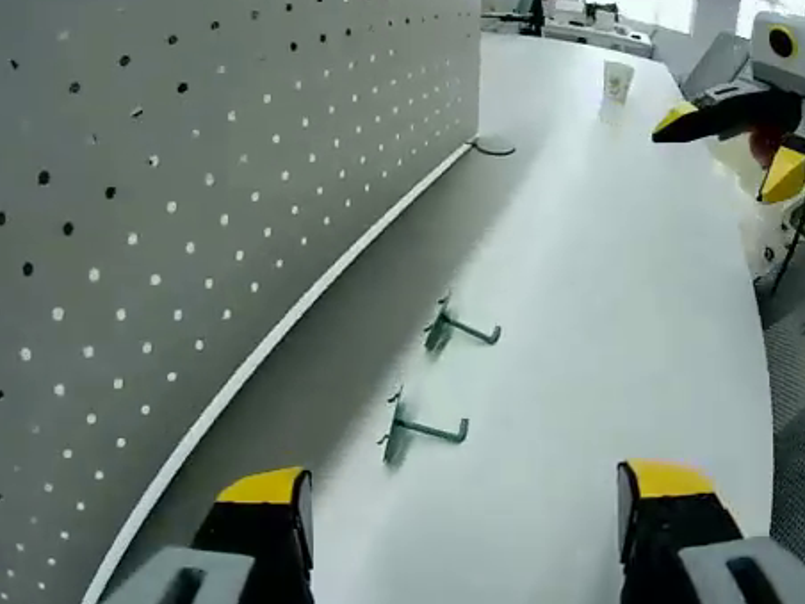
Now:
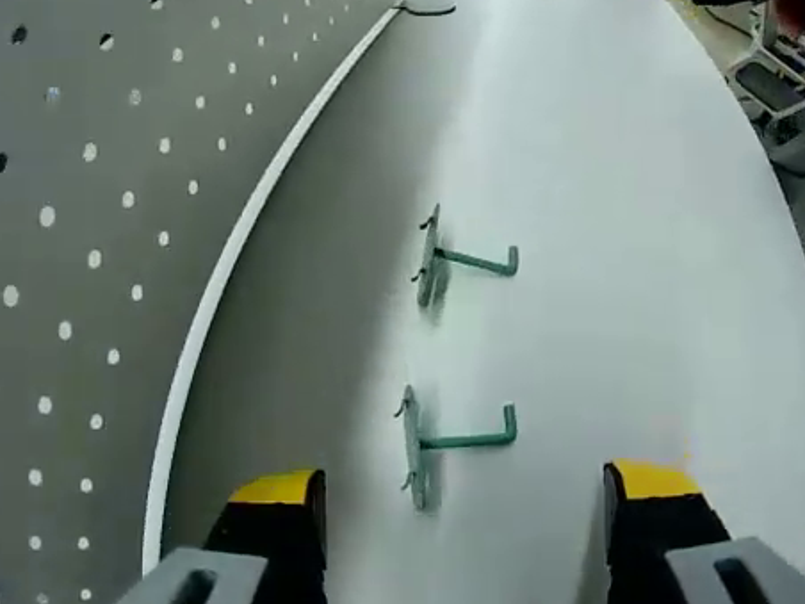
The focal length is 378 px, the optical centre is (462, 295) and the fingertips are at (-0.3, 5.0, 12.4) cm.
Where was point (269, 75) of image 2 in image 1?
[332, 189]
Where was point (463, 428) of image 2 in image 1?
[431, 423]
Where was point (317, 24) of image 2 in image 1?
[385, 137]
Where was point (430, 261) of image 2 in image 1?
[439, 322]
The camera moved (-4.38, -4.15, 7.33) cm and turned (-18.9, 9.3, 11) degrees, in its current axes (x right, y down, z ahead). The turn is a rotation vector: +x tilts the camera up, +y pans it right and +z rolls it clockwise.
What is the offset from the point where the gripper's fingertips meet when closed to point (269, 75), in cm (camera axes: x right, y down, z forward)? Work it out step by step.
Same point in image 1: (332, 189)
Lens distortion: too large to triangulate
Depth: about 15.4 cm
Right of the camera: about -10.1 cm
Down from the camera: about -11.5 cm
From the fingertips = (right, down, depth) - fingertips = (-10.1, -11.5, 15.4) - (-0.3, 5.0, 12.4) = (-9.8, -16.5, 3.0) cm
Between the fingers? no
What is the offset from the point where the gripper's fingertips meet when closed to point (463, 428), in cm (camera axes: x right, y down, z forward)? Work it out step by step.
Same point in image 1: (431, 423)
Lens distortion: small
With the camera's turn undone = (431, 423) rotated by (18.9, -9.3, -11) degrees = (384, 305)
Disparity in y = 305 - 428 = -123 px
Pixels from centre = 305 - 295 = 10 px
Depth = (focal length * move down - pixels from centre * move ahead) / disparity = (378 * (-4.15) - 10 * 7.33) / (-123) = (-1568.7 - 73.3) / (-123) = -1642 / (-123) = 13.3 cm
Right of the camera: about 0.1 cm
Down from the camera: about 4.9 cm
From the fingertips = (right, down, depth) - fingertips = (0.1, 4.9, 13.3) - (-0.3, 5.0, 12.4) = (0.4, -0.1, 0.9) cm
Between the fingers? maybe
